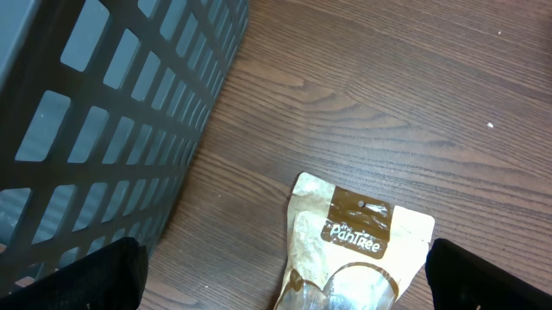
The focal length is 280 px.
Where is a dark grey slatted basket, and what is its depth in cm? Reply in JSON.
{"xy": [116, 64], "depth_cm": 12.3}
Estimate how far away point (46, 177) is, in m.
0.11
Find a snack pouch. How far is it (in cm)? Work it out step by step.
Location: (359, 238)
Endpoints: (287, 240), (416, 272)
Size in pixels = √((416 - 287)² + (272 - 240)²) = 133 px
Actual size ≈ 14.5 cm
Depth = focal length · actual size / size in pixels = 280 · 14.5 / 133 = 30.5 cm
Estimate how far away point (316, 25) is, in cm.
34.1
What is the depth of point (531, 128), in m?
0.32
